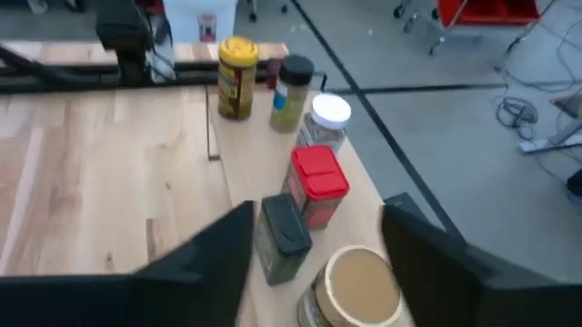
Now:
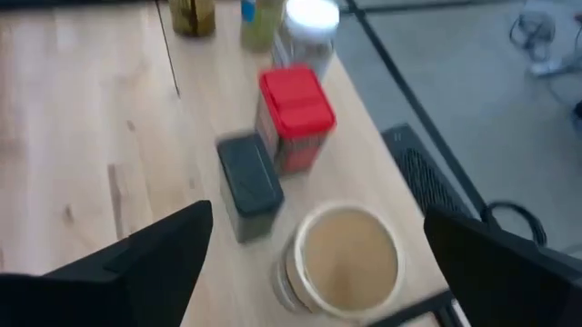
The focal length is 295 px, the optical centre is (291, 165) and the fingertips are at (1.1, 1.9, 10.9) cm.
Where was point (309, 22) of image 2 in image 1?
[329, 115]
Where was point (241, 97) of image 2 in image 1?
[270, 166]
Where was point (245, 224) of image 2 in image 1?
[280, 264]
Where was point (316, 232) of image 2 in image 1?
[340, 265]
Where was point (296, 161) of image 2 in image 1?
[317, 218]
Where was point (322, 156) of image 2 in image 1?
[336, 215]
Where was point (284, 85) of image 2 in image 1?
[310, 160]
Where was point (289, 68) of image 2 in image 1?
[313, 147]
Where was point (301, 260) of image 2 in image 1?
[330, 284]
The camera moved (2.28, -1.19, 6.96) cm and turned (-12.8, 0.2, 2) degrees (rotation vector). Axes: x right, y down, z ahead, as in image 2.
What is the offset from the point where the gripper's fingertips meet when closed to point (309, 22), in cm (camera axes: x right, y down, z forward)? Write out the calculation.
Match in image 1: (329, 115)
Lens distortion: small, but there's too little parallax to triangulate reliably
Depth ≈ 23.2 cm
Right of the camera ≈ 1.4 cm
Down from the camera ≈ -11.4 cm
From the fingertips = (right, down, depth) - fingertips = (1.4, -11.4, 23.2) - (1.1, 1.9, 10.9) = (0.3, -13.3, 12.3) cm
Between the fingers? no
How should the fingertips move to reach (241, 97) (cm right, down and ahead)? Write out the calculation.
Match in image 1: (270, 166)
Lens distortion: small
Without the rotation = (270, 166) rotated by (12.8, -0.2, -2) degrees = (267, 100)
Shift in x = 267 - 241 = 26 px
Pixels from centre = 267 - 291 = -24 px
Depth = (focal length · move right - pixels from centre · move ahead) / shift = (295 · 2.28 - (-24) · 6.96) / 26 = (672.6 - (-167.04)) / 26 = 839.64 / 26 = 32.3 cm
Right of the camera = (x - centre x) · depth / focal length = (241 - 291) · 32.3 / 295 = -5.5 cm
Down from the camera = (y - centre y) · depth / focal length = (97 - 165) · 32.3 / 295 = -7.4 cm
From the fingertips = (right, down, depth) - fingertips = (-5.5, -7.4, 32.3) - (1.1, 1.9, 10.9) = (-6.6, -9.3, 21.4) cm
Between the fingers? no
